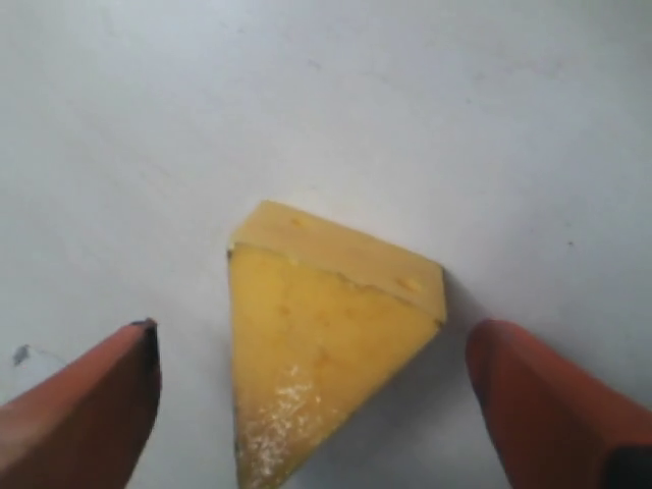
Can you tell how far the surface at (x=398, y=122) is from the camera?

12.8 cm, roughly.

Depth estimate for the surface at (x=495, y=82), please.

Somewhere near 12.2 cm.

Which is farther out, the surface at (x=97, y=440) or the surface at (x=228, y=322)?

It's the surface at (x=228, y=322).

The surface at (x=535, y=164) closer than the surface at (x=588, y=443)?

No.

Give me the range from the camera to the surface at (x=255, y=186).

Depth: 13.8 cm.

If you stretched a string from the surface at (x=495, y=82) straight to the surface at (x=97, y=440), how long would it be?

Best guess: 11.4 cm.

